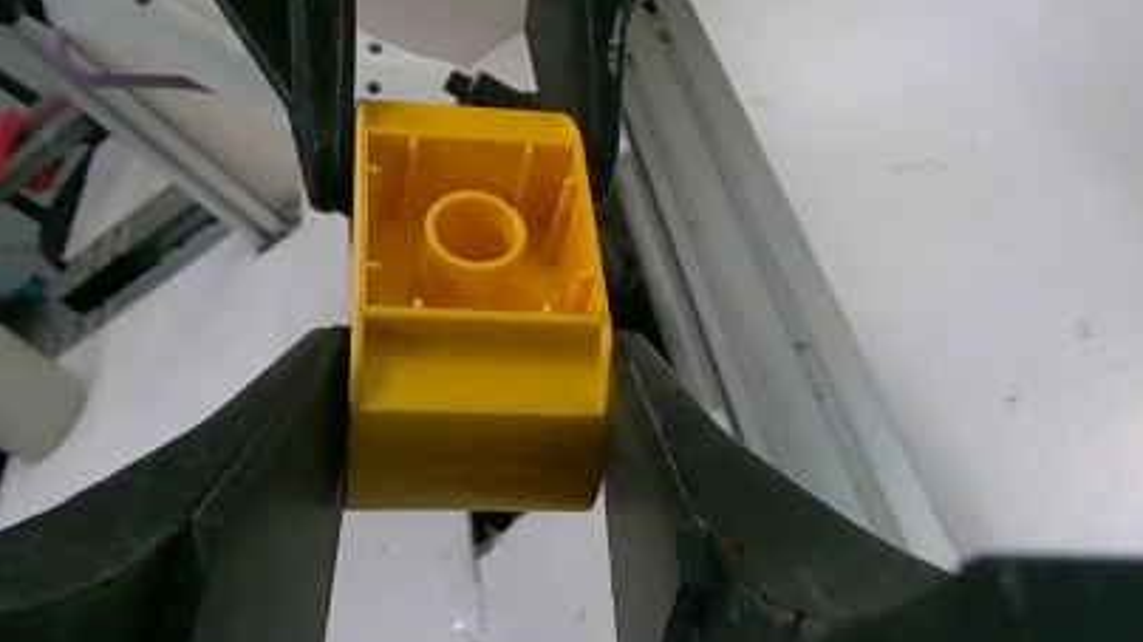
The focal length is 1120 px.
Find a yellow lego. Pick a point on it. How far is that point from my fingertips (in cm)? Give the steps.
Where the fingertips would meet: at (476, 355), depth ≈ 14.9 cm
Yellow lego: at (479, 312), depth ≈ 13.4 cm
Ahead = object depth - fingertip depth = 13.4 - 14.9 = -1.5 cm
Right of the fingertips ≈ 0.1 cm
Down from the fingertips ≈ -0.7 cm
Distance = sqrt(ahead^2 + right^2 + down^2) = sqrt((-1.5)^2 + 0.1^2 + (-0.7)^2) = 1.7 cm
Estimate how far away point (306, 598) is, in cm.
11.3
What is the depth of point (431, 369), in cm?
13.3
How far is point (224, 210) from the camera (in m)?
0.869
